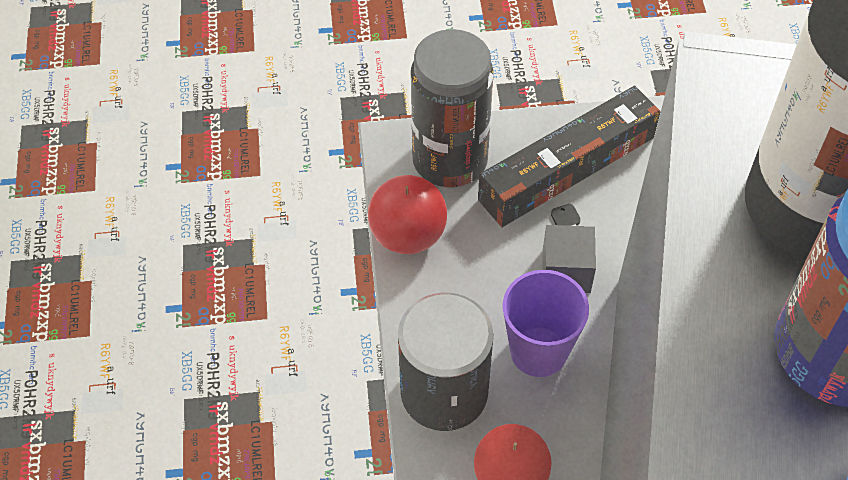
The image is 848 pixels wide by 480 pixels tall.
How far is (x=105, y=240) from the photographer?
2160mm

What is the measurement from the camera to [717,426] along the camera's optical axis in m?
0.70

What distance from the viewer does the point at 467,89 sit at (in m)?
1.06

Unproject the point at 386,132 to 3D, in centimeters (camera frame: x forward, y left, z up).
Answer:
(121.4, 3.6, 10.4)

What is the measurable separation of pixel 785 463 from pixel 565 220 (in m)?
0.49

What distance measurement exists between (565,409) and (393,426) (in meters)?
0.14

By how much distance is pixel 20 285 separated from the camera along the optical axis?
211.3cm

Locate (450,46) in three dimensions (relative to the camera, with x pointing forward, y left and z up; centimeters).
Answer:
(107.6, -2.3, 16.5)

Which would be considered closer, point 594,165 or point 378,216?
point 378,216

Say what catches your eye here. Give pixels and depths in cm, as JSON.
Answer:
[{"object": "jar", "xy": [451, 107], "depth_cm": 107.1}, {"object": "cup", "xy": [543, 319], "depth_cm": 108.6}]

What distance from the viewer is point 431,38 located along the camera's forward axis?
1081 mm

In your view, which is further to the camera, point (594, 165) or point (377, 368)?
point (377, 368)

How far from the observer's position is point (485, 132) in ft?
3.71

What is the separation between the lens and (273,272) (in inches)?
83.64

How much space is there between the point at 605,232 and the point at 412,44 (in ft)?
4.29

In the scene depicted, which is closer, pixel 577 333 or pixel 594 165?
pixel 577 333

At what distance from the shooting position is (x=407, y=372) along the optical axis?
98.4cm

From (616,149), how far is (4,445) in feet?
3.98
